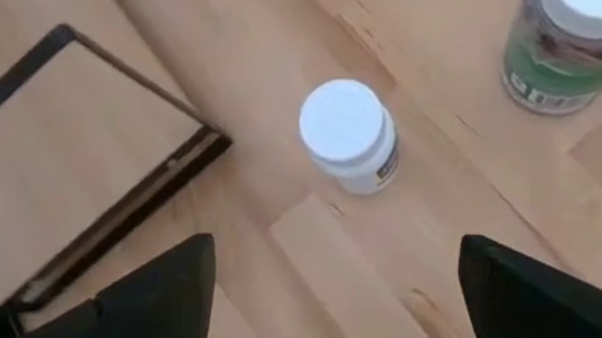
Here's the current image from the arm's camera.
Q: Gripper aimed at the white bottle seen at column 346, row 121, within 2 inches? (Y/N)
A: Y
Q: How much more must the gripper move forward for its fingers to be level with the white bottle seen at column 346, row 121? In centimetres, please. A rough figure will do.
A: 15 centimetres
